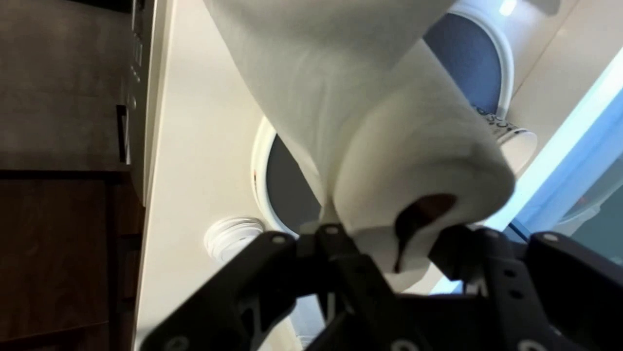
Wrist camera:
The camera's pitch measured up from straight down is 46°.
